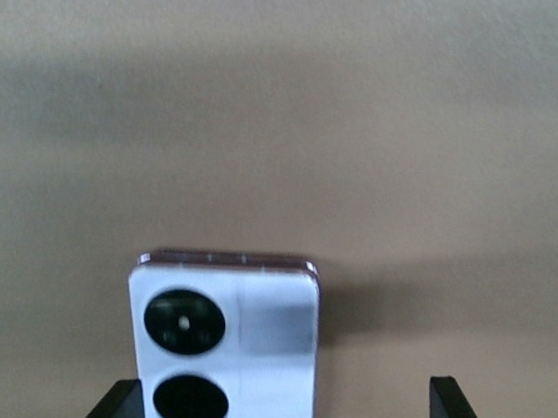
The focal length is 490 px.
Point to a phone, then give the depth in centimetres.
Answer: (228, 352), 19 centimetres
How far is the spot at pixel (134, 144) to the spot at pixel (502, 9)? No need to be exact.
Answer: Approximately 14 centimetres
